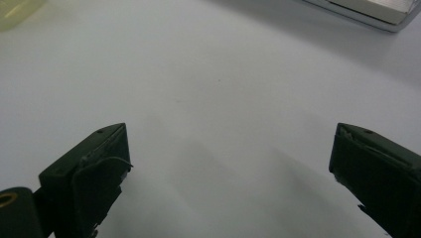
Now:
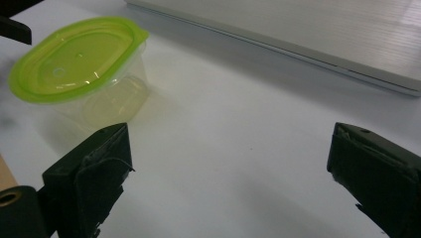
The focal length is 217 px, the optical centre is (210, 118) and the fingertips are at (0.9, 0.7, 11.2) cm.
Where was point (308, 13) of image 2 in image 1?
out of view
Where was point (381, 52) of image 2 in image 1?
out of view
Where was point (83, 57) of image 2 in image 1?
out of view
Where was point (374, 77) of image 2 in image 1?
[354, 10]
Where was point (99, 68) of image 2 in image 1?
out of view
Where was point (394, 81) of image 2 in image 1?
[374, 14]
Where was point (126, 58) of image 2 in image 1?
out of view
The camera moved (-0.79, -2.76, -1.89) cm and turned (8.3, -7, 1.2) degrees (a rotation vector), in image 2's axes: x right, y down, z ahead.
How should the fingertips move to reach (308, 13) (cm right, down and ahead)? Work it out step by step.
Same point in image 1: out of view, so can't triangulate
Depth ≈ 23.2 cm
Right of the camera ≈ 10.6 cm
Down from the camera ≈ -11.4 cm
From the fingertips = (right, down, depth) − fingertips = (10.6, -11.4, 23.2) − (0.9, 0.7, 11.2) = (9.7, -12.1, 12.0) cm
If I closed now, would that point be between the fingertips? no
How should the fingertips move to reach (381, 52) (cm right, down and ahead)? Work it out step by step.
Same point in image 1: out of view, so can't triangulate
Depth ≈ 18.2 cm
Right of the camera ≈ 14.6 cm
Down from the camera ≈ -5.7 cm
From the fingertips = (right, down, depth) − fingertips = (14.6, -5.7, 18.2) − (0.9, 0.7, 11.2) = (13.7, -6.4, 7.0) cm
If I closed now, would that point be between the fingertips? no
